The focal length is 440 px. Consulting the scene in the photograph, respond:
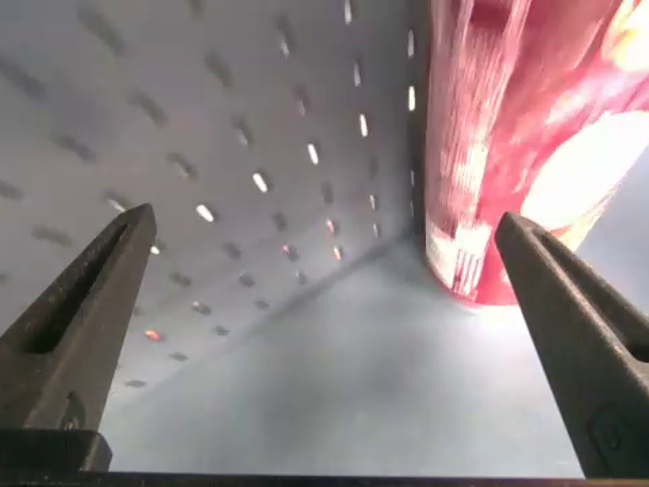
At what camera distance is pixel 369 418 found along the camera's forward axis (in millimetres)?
202

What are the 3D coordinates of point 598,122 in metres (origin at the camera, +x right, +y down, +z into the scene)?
(0.078, -0.035, 0.132)

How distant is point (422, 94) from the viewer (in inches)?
7.48

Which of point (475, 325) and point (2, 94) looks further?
point (475, 325)

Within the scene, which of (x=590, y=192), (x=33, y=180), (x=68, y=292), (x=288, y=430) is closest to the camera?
(x=68, y=292)

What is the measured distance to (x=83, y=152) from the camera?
0.419 ft

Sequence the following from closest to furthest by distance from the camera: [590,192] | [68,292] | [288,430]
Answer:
1. [68,292]
2. [590,192]
3. [288,430]

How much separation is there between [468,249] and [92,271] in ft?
0.491

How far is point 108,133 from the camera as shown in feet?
0.422

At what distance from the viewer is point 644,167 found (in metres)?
0.273

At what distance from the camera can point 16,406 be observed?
6.5 centimetres

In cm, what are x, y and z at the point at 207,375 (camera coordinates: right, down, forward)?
(-6.1, 6.8, 22.4)

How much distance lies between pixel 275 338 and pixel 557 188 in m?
0.146

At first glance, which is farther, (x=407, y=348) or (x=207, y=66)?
(x=407, y=348)

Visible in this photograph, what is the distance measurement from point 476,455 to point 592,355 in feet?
0.393

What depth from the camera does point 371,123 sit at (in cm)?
18.5

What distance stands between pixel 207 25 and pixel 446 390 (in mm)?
178

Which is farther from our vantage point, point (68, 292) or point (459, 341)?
point (459, 341)

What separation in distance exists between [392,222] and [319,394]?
9.7cm

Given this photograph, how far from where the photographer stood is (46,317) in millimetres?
82

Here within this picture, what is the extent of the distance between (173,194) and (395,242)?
13.9cm

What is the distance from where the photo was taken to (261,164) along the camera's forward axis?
0.551ft

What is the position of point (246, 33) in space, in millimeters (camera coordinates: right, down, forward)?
(-24, -64, 133)
